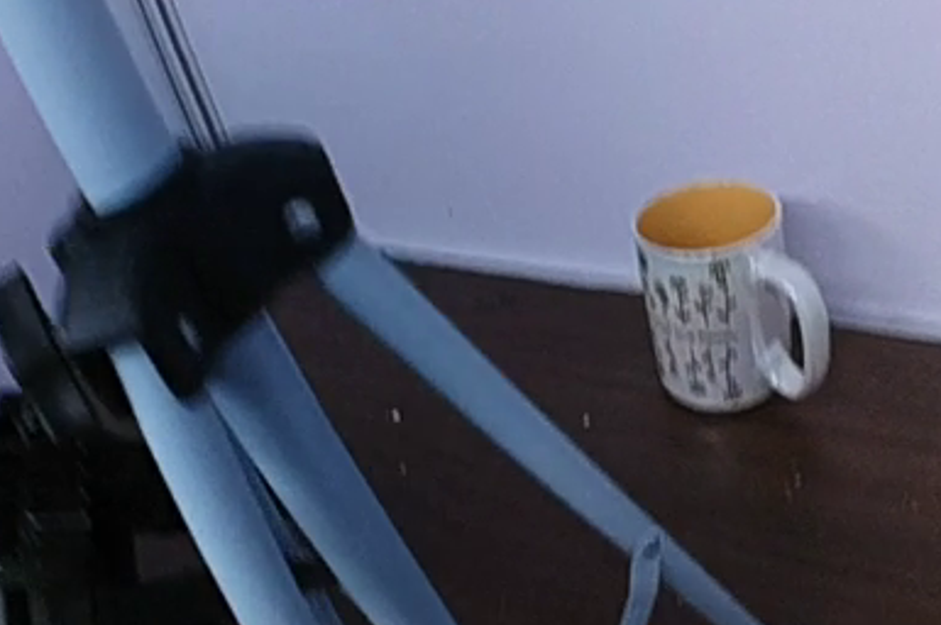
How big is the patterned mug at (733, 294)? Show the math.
Physical size ≈ 13.6 cm
Edges: (713, 183), (754, 404)
Apparent size = sqrt((754 - 713)^2 + (404 - 183)^2) = 225 px
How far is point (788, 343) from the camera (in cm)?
47.8
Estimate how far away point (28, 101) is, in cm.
71.5
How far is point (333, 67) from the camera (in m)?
0.73
